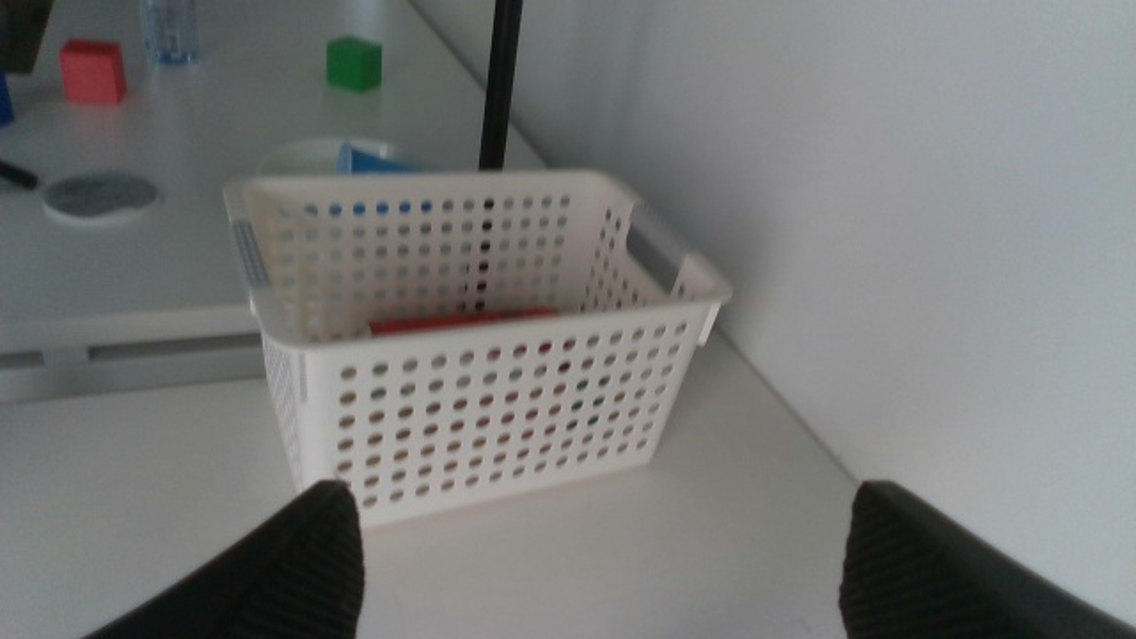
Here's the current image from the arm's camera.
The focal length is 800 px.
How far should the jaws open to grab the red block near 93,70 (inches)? 2.4 in or so.
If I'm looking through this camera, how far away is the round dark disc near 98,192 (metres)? 0.712 m from the camera.
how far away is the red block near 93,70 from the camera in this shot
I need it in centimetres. Maybe 84.2 cm.
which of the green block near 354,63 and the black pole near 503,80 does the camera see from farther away It would be the green block.
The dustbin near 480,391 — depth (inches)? Maybe 17.3 in.
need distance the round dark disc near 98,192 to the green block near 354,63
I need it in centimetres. roughly 38.4 cm
